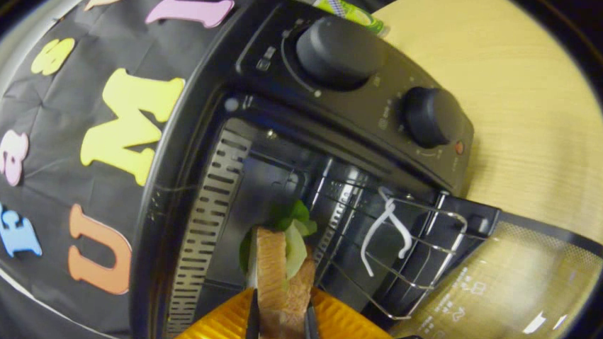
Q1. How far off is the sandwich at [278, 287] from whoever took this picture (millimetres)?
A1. 104 mm.

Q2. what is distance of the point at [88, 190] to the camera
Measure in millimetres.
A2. 523 mm.

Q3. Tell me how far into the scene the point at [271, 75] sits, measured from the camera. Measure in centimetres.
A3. 8.0 cm.

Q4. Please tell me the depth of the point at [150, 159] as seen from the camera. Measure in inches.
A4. 22.5 in.

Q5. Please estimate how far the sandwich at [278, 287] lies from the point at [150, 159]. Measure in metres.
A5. 0.638 m.

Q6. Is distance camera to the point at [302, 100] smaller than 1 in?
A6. No.

